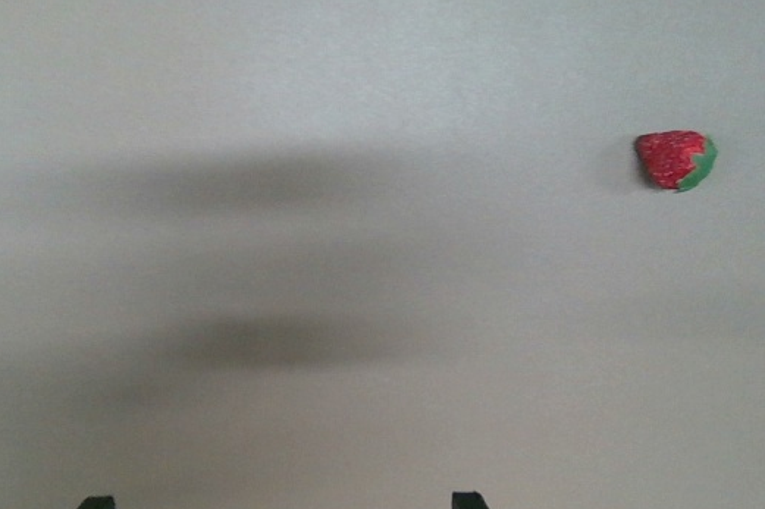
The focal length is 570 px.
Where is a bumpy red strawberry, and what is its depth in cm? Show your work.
Position in the image: (677, 159)
Edge pixels: (675, 131), (675, 189)
Span in the image = 189 - 131 = 58 px
Real span: about 3.2 cm
Distance = focal length * real span / span in the image = 570 * 3.2 / 58 = 31.4 cm
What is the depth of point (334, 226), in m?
0.339
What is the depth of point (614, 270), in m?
0.342
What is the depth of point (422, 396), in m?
0.370
